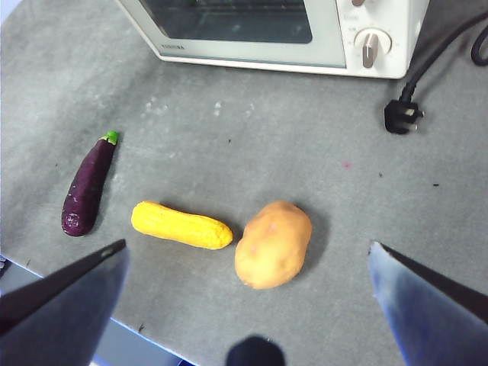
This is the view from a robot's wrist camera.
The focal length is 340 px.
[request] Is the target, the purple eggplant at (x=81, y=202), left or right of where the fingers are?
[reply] Left
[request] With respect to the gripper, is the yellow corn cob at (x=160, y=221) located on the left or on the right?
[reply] Left
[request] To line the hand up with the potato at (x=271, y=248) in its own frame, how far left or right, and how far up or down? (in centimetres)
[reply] Right by 2.0 centimetres, down by 9.8 centimetres
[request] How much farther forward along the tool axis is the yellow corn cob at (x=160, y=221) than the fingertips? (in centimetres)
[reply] Around 23.5 centimetres
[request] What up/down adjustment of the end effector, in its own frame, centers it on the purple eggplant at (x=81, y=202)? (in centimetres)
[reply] Down by 11.7 centimetres
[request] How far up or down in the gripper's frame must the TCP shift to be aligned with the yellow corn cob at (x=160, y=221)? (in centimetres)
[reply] Down by 11.2 centimetres
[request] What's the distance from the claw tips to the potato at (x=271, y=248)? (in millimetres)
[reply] Around 185 millimetres
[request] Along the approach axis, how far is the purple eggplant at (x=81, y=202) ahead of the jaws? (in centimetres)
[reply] Around 29.7 centimetres
